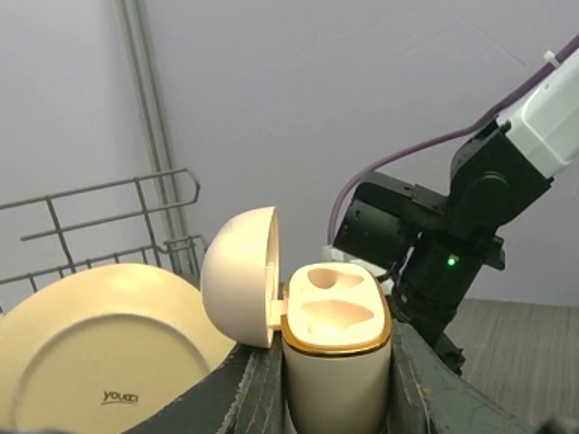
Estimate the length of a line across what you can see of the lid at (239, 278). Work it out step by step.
Physical size: about 2.7 cm
Opposite edges: (237, 216), (243, 342)
Size in the image = sqrt((243 - 237)^2 + (342 - 216)^2) = 126 px
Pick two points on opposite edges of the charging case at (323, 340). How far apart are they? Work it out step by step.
Physical size: about 5.2 cm
Opposite edges: (231, 221), (383, 417)
Size in the image = sqrt((383 - 231)^2 + (417 - 221)^2) = 248 px
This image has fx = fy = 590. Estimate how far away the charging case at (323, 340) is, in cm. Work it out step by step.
Distance from the camera = focal length * physical size / size in the image = 590 * 5.2 / 248 = 12.4 cm
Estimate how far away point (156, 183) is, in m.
0.996
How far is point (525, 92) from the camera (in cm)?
45.5
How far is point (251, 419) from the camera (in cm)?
8.8
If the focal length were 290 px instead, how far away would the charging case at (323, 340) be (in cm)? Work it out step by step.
Distance from the camera = focal length * physical size / size in the image = 290 * 5.2 / 248 = 6.1 cm
